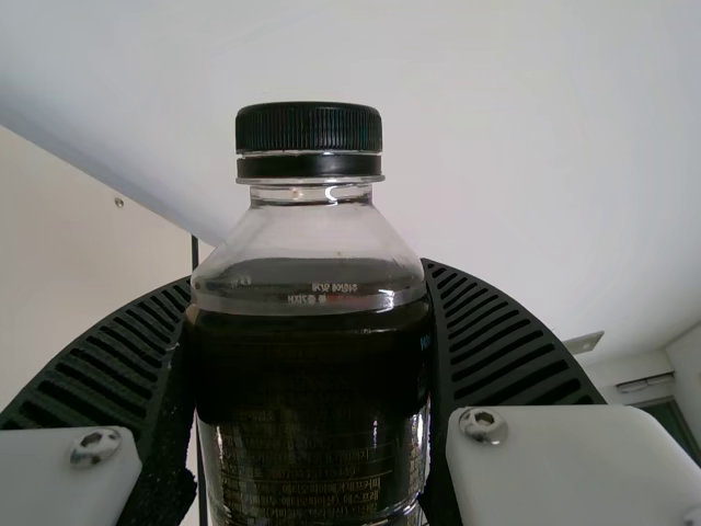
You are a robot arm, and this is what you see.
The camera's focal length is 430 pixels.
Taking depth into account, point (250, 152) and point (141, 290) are 585mm apart.
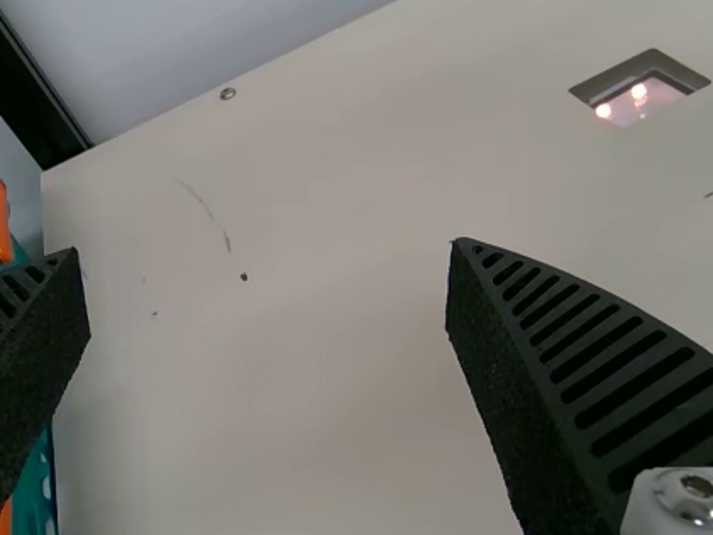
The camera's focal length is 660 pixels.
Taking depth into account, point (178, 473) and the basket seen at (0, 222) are 195mm apart.
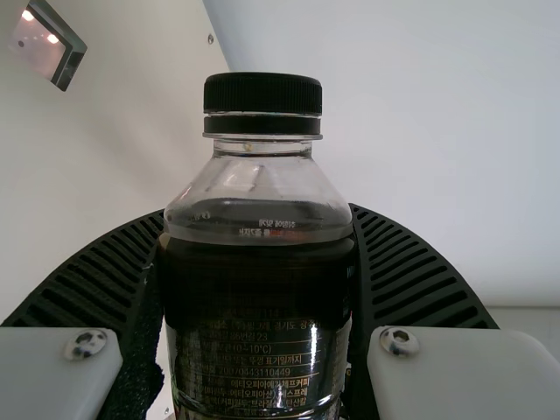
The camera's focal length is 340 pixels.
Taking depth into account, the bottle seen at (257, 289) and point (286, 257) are 11mm apart.
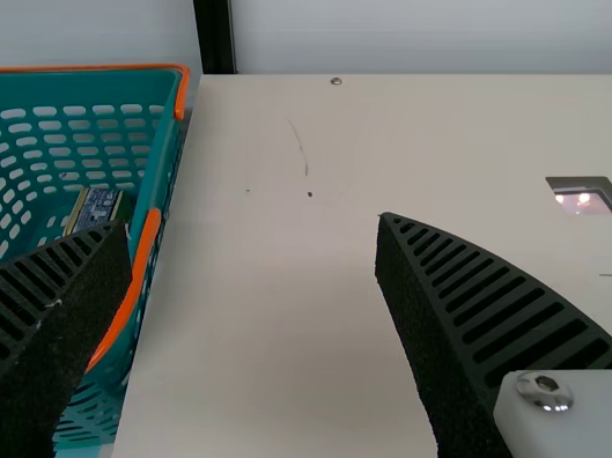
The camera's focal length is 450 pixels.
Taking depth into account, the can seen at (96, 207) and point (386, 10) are 432mm apart.
